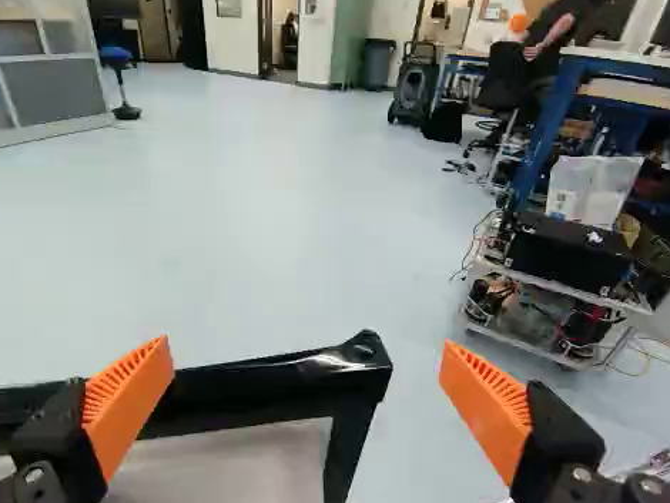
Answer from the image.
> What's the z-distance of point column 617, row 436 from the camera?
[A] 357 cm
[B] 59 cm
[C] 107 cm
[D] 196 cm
C
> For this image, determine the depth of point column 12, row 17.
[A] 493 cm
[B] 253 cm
B
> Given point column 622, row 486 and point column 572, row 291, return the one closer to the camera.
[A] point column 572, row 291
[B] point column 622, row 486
B
